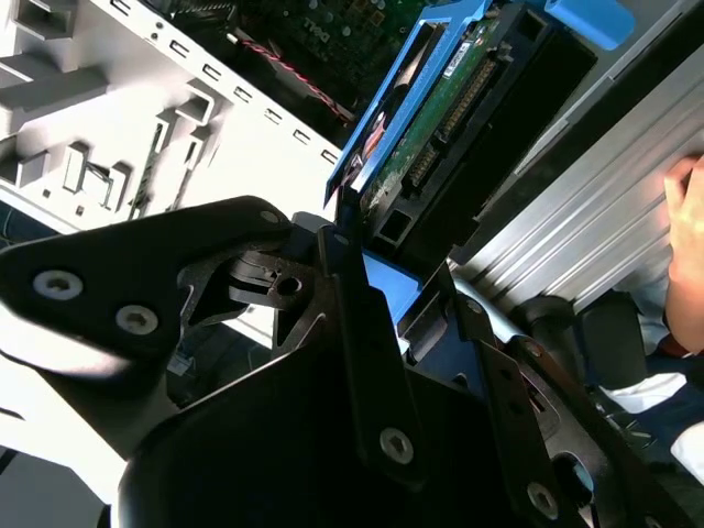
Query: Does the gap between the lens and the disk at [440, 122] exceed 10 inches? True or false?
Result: False.
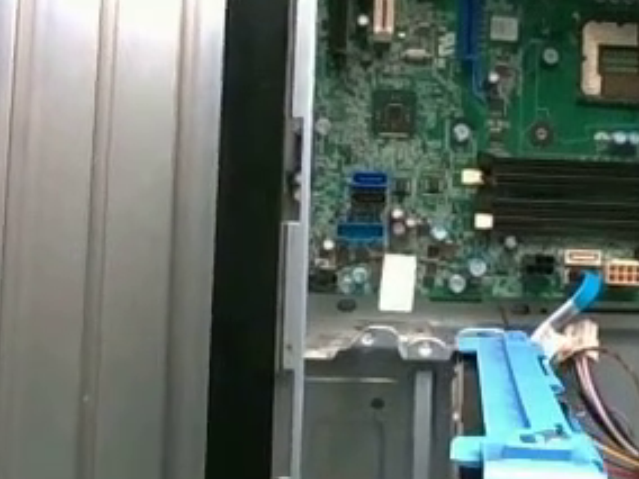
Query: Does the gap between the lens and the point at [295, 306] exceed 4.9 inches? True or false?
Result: True.
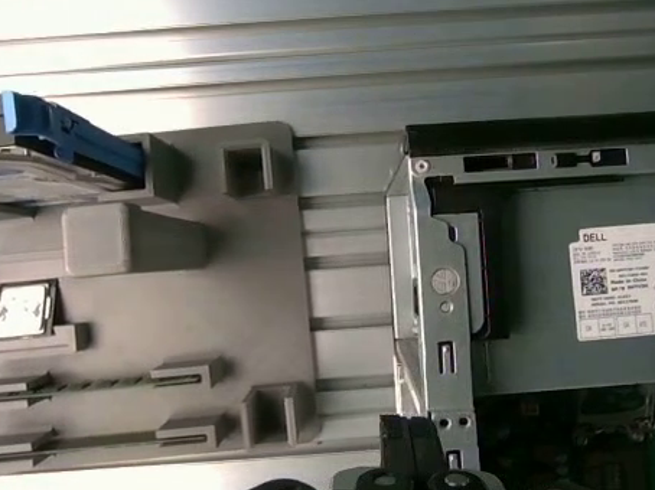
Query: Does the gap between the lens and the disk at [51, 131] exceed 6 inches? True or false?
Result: True.
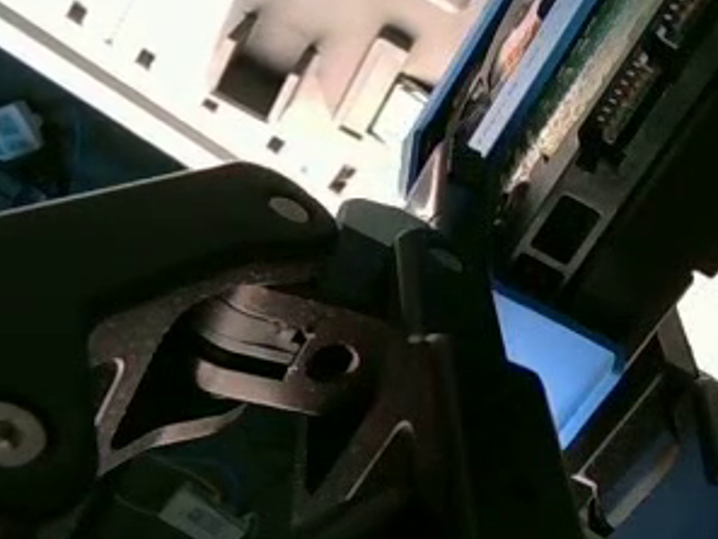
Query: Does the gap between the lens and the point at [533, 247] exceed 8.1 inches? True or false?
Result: False.
